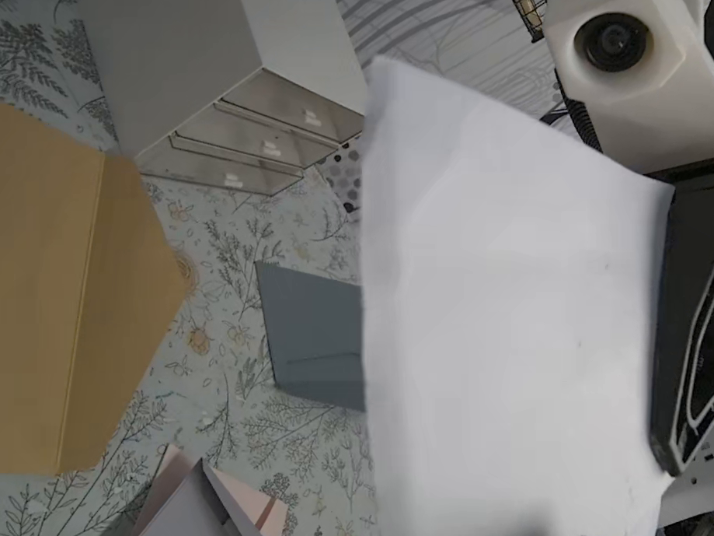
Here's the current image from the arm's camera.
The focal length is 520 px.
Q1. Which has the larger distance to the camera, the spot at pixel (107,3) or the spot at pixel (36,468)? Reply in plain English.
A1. My answer is the spot at pixel (107,3).

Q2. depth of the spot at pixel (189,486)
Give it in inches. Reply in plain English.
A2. Its depth is about 15.3 inches.

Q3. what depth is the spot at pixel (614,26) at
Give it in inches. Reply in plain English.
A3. Maybe 5.0 inches.

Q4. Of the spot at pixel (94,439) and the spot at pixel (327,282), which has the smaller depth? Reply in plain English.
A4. That would be the spot at pixel (94,439).

